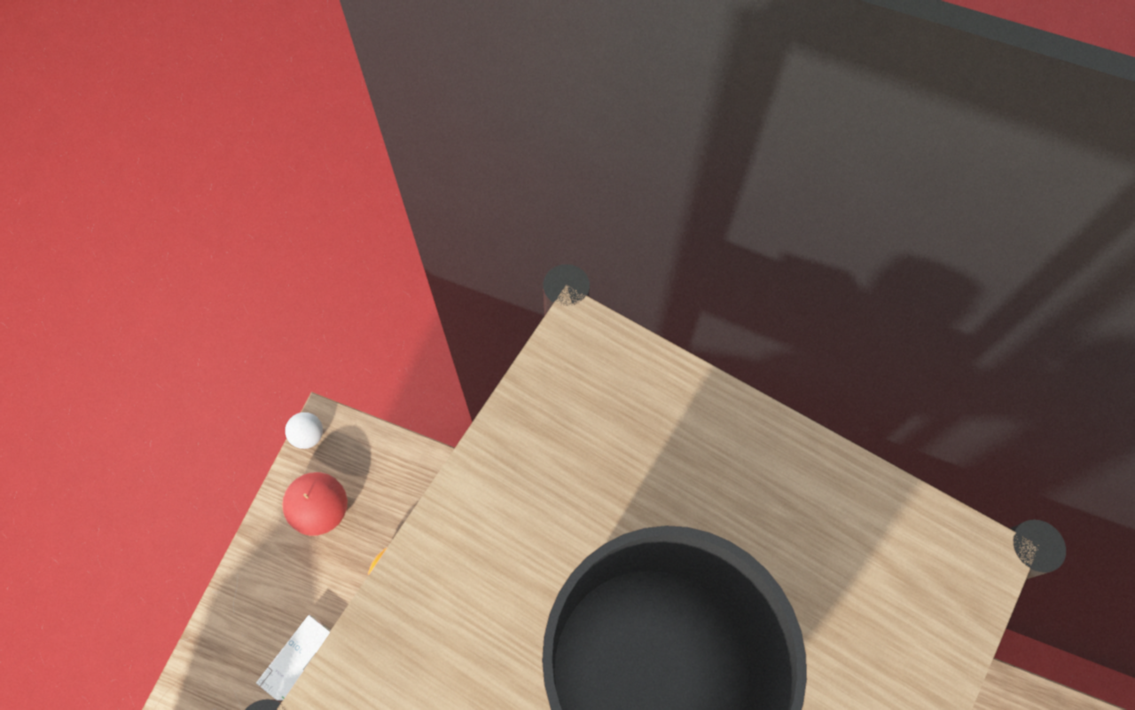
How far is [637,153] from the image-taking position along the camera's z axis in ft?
2.793

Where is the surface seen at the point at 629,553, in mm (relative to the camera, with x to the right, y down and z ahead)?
(21, 67, 303)

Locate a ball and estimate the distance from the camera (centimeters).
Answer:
(304, 430), 98.3 centimeters

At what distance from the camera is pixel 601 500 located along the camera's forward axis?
0.365 meters

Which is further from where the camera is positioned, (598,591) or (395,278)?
(395,278)

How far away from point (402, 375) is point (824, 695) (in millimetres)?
1753

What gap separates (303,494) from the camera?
36.71 inches

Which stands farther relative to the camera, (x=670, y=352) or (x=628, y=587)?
(x=670, y=352)

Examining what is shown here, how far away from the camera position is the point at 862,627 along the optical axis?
34.7cm

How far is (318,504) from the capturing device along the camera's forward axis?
0.930 meters

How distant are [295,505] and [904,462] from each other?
0.827m

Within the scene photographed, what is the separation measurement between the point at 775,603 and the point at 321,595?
0.771 m

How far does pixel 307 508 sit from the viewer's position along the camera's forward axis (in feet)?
3.046

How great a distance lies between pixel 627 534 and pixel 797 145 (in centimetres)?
55.3

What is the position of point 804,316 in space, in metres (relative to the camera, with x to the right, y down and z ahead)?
(0.265, -0.043, 1.005)

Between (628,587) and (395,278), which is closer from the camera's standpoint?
(628,587)

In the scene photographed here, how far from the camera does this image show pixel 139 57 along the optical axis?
235.7 centimetres

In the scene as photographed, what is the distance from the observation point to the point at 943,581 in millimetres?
354
